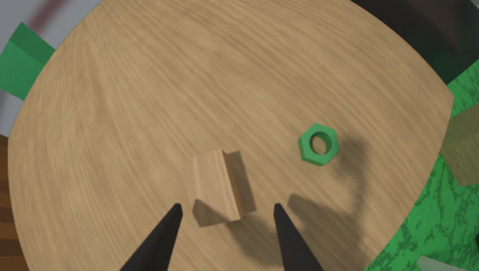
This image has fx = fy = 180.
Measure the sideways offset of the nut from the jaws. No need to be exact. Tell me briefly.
Close to 104 millimeters to the right.
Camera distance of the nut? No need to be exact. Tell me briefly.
That's 181 millimeters.
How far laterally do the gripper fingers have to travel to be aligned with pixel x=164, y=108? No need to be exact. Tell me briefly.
91 millimeters to the left.
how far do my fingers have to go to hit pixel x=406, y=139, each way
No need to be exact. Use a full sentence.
Move 233 millimeters to the right, 47 millimeters up and 42 millimeters forward.
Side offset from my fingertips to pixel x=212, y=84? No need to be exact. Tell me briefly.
That's 24 millimeters to the left.
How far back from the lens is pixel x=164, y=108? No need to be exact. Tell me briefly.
It's 235 millimeters away.
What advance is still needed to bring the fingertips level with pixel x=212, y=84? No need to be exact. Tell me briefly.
It's 120 millimeters.
